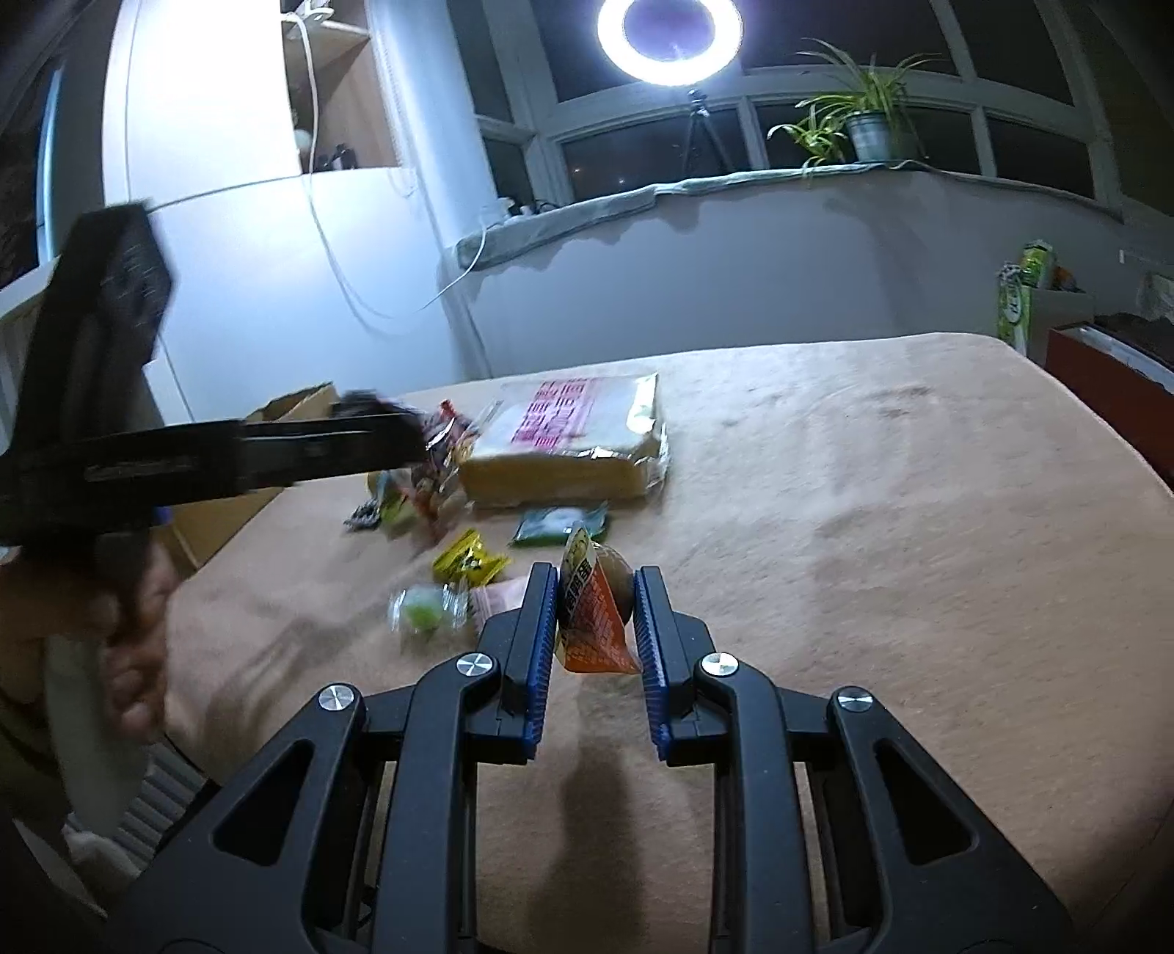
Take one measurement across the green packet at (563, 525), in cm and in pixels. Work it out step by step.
Real span ≈ 4.4 cm
Endpoints: (517, 529), (606, 522)
Span in the image = sqrt((606 - 517)^2 + (529 - 522)^2) = 89 px
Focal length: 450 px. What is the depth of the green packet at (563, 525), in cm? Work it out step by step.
Distance from the camera = focal length * real span / span in the image = 450 * 4.4 / 89 = 22.2 cm
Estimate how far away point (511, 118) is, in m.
1.231
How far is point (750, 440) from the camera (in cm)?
24.8
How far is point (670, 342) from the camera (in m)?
0.816
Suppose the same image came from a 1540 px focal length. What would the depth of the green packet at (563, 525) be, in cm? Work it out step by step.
Distance from the camera = focal length * real span / span in the image = 1540 * 4.4 / 89 = 76.1 cm
